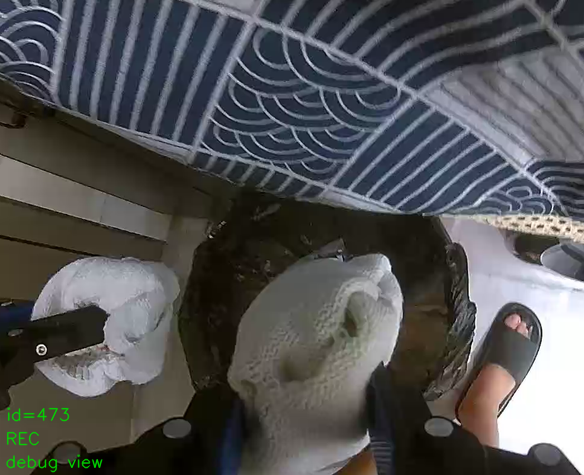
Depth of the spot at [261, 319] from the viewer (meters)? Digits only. 0.107
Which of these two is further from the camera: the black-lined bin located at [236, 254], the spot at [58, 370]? black-lined bin located at [236, 254]
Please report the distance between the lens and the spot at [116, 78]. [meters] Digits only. 0.137
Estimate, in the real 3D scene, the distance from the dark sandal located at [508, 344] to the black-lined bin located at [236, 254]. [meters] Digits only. 0.601
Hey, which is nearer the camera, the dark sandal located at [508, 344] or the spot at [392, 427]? spot at [392, 427]
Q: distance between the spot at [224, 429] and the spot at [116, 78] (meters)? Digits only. 0.142
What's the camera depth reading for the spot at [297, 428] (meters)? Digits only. 0.084
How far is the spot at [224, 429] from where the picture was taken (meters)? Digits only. 0.077
